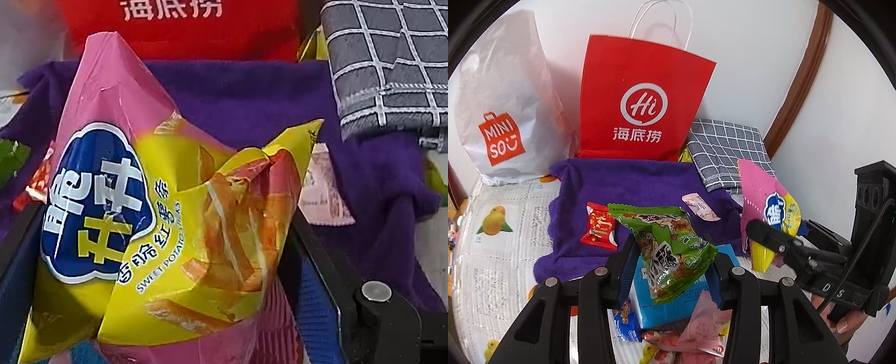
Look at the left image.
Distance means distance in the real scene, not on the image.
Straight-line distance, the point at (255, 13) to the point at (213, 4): 4 centimetres.
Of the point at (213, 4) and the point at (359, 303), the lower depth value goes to the point at (359, 303).
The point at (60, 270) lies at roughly 9 centimetres from the camera.
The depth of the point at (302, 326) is 9 centimetres.
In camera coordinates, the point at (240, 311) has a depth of 9 centimetres.
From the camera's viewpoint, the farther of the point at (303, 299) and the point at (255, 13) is the point at (255, 13).
